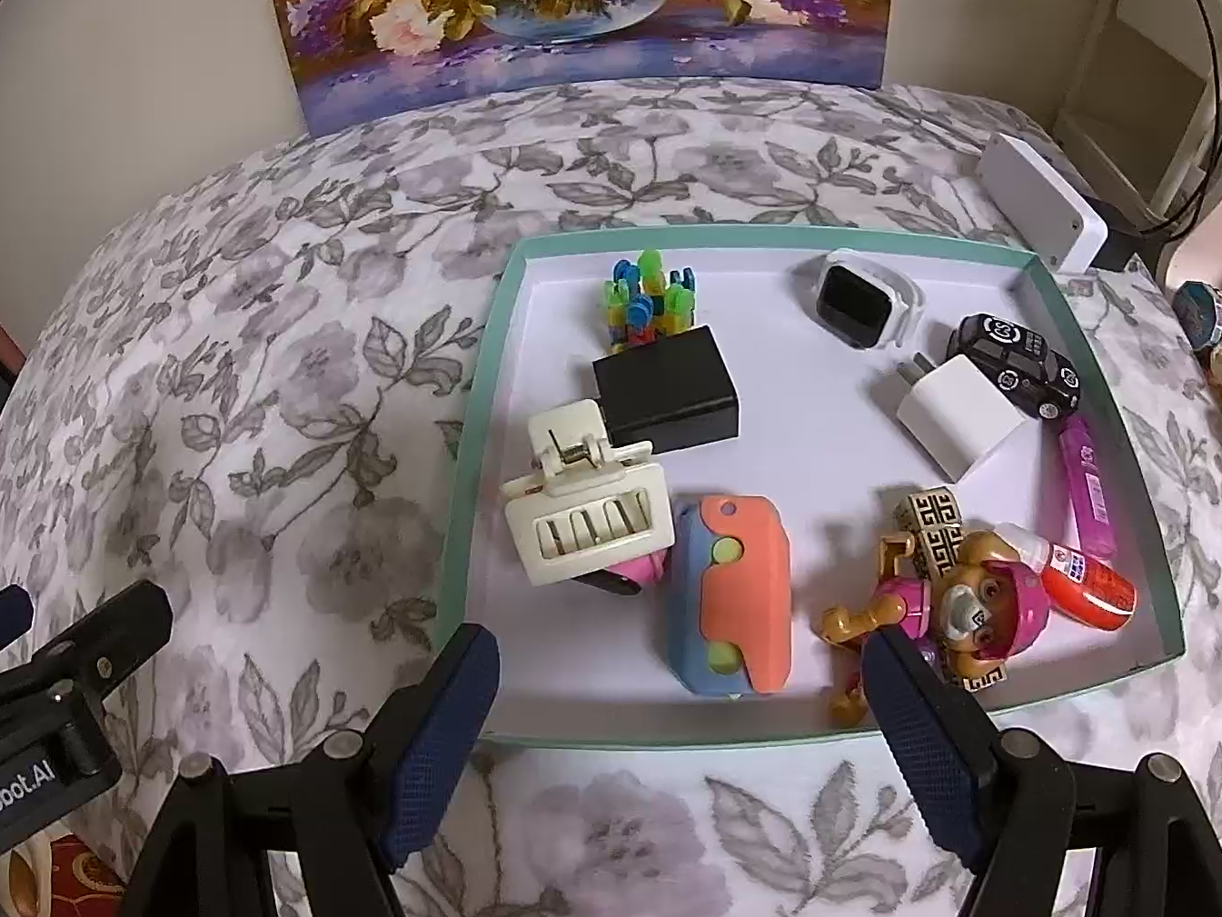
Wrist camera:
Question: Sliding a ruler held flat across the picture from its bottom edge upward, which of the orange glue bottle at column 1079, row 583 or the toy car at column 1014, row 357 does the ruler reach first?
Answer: The orange glue bottle.

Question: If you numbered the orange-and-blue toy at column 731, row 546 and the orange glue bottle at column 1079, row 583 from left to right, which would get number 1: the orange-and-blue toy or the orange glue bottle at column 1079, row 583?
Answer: The orange-and-blue toy.

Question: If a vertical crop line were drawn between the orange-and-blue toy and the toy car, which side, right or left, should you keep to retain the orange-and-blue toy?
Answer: Left.

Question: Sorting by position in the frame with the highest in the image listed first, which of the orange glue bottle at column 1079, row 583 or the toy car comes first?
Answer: The toy car.

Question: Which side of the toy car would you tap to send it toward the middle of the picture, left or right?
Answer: Right.

